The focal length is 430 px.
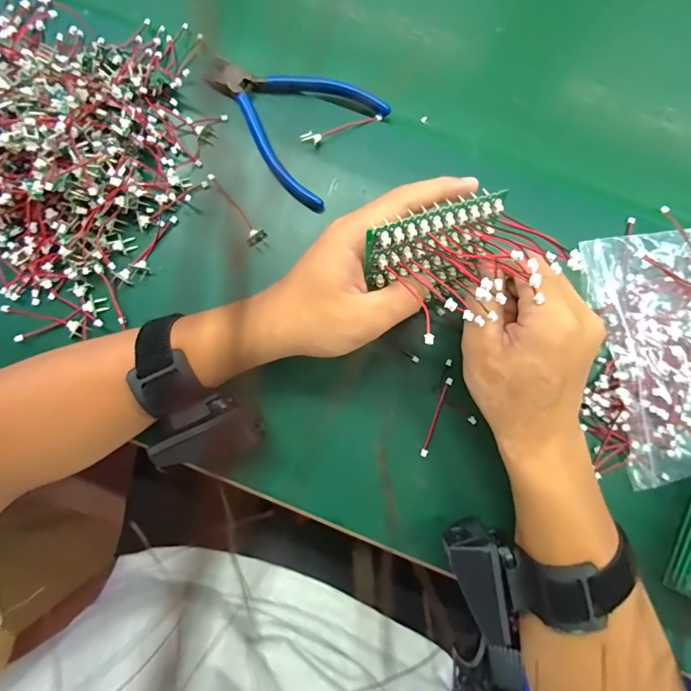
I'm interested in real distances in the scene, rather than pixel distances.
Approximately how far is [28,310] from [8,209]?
0.239 ft

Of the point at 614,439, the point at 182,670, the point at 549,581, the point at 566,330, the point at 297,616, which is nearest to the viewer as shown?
the point at 566,330

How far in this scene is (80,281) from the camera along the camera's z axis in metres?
0.317

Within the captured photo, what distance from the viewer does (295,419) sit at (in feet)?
1.015

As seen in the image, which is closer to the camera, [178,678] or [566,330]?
[566,330]

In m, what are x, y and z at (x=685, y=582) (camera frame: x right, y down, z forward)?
(0.217, 0.149, 0.278)

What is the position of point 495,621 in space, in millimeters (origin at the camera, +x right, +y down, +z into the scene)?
(90, 165, 267)

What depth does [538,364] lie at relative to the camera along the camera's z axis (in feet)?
0.721

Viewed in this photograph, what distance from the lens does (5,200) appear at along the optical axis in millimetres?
290

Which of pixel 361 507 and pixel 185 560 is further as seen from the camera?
pixel 185 560

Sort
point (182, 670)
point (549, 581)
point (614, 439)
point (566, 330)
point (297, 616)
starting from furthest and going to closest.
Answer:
point (297, 616)
point (182, 670)
point (614, 439)
point (549, 581)
point (566, 330)

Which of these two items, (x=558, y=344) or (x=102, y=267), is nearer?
(x=558, y=344)

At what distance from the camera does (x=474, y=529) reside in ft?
0.885

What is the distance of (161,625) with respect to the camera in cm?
34.3

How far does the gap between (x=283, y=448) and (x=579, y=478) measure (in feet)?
0.612

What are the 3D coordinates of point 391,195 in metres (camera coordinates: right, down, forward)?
(0.025, -0.081, 0.225)

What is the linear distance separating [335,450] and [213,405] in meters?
0.092

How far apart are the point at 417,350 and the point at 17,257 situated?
0.299 metres

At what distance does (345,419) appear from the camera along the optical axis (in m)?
0.314

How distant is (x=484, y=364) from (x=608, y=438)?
0.440 feet

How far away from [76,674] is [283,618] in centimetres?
19.7

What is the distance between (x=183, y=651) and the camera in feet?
1.125

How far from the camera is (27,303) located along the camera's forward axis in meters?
0.319
